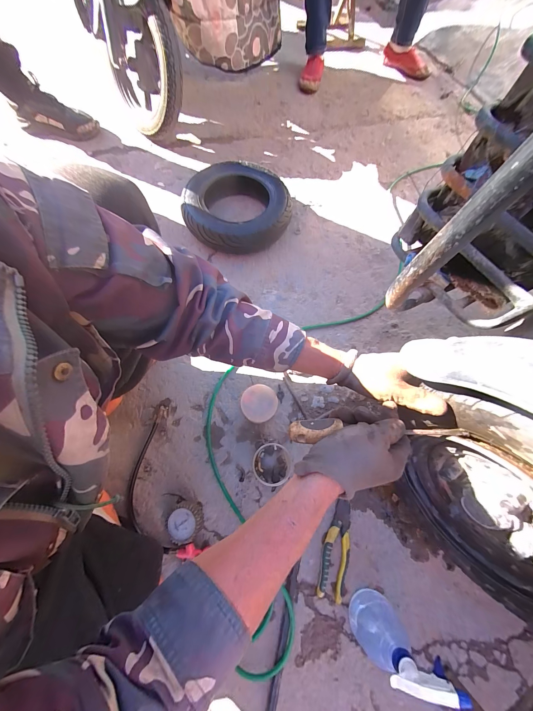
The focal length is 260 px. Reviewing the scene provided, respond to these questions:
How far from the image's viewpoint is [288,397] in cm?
65.0

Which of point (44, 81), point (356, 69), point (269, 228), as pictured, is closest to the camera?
point (269, 228)

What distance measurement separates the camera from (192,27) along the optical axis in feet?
2.714

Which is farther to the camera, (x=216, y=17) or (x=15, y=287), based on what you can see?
(x=216, y=17)

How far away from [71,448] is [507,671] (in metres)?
0.828

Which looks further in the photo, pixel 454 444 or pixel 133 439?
pixel 133 439

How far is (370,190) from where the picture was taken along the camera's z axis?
2.927 ft

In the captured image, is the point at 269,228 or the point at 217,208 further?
the point at 217,208

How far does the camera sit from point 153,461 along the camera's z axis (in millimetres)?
582

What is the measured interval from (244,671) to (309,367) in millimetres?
564

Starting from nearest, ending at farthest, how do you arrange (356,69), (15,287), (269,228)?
(15,287)
(269,228)
(356,69)

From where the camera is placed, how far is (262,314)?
372 millimetres

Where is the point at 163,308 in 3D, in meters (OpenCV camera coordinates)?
(-0.117, -0.053, 0.293)

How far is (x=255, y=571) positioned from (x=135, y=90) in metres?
1.313

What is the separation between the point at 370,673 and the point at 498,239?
0.749 m

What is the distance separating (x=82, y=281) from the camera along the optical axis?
0.222m

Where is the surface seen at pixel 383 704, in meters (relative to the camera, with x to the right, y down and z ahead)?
(0.209, 0.620, 0.458)

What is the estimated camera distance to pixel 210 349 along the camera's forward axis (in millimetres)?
368

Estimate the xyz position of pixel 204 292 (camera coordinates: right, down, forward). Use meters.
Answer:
(-0.080, -0.082, 0.335)

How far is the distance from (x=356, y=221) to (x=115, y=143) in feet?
2.956

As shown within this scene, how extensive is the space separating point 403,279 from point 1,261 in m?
0.363

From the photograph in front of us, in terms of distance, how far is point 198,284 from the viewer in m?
0.328

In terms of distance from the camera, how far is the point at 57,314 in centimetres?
20.7
